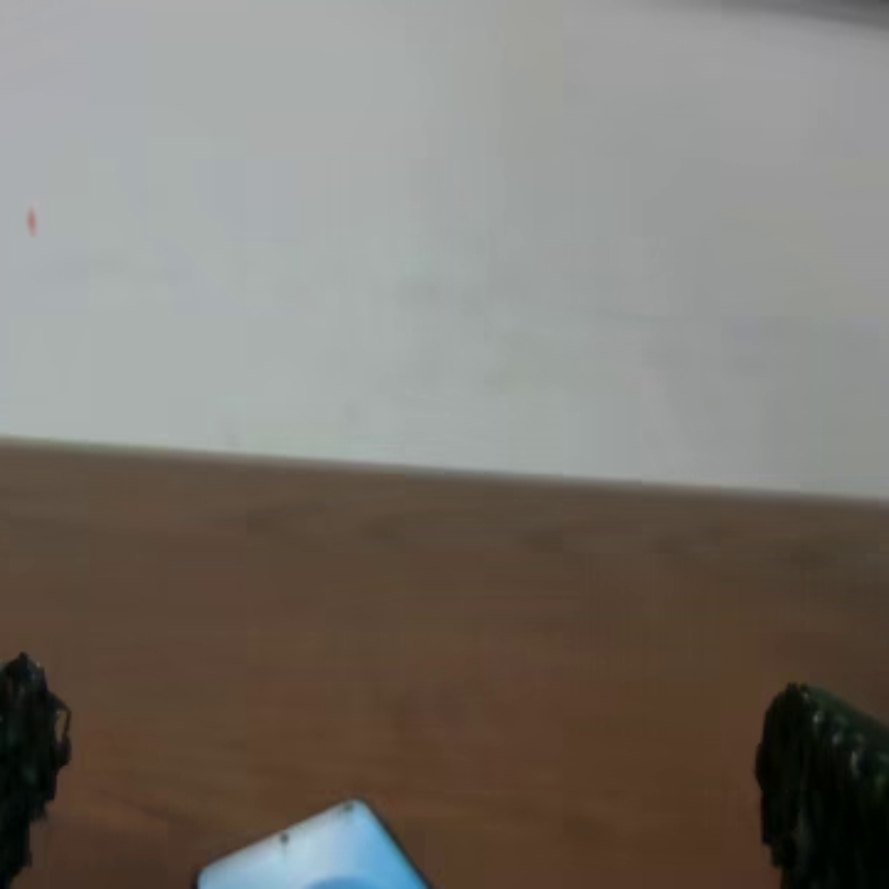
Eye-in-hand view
Relative to the end effector, the phone located at 342,838 falls on the left.
The distance from the camera to the phone located at 342,838 is 12.2 inches.
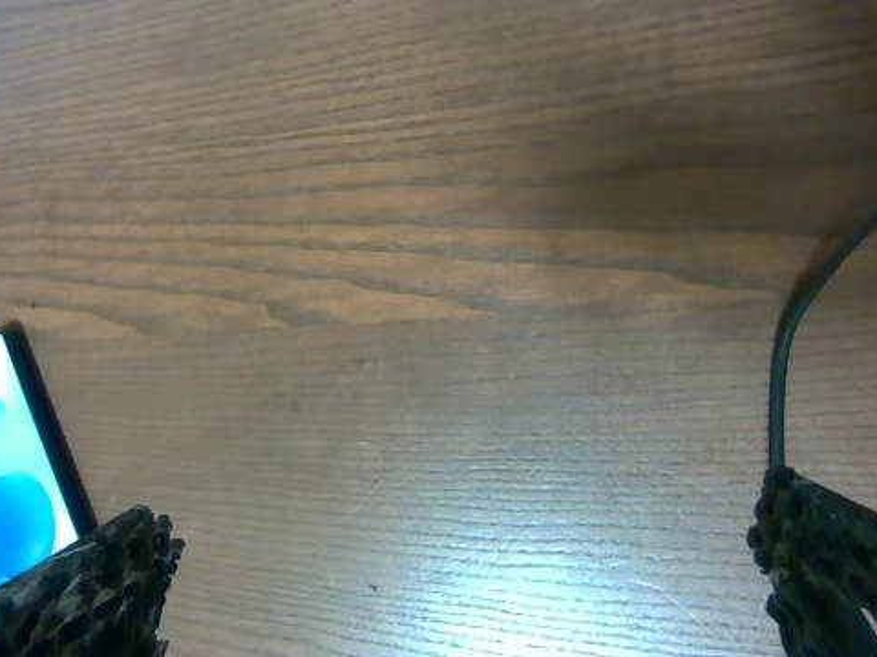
Relative to the end effector, the phone located at 24,504 falls on the left.
The distance from the camera to the phone located at 24,504 is 11.9 inches.
